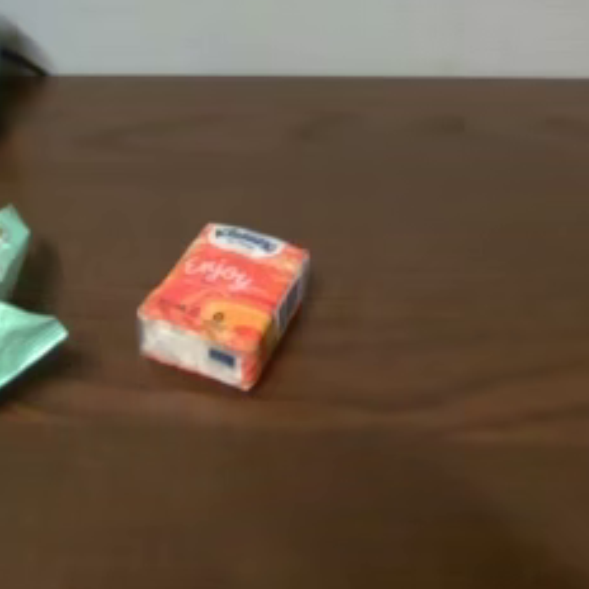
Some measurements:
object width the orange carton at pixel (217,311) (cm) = 5
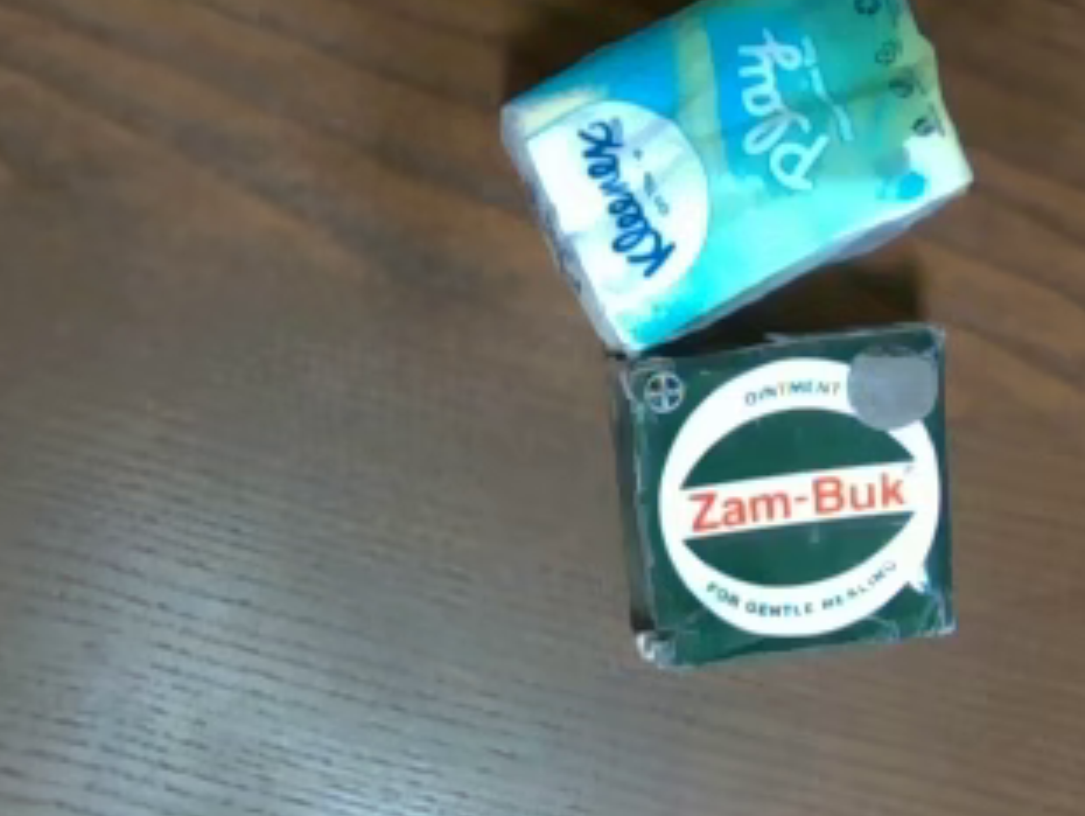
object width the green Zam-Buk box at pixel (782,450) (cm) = 6
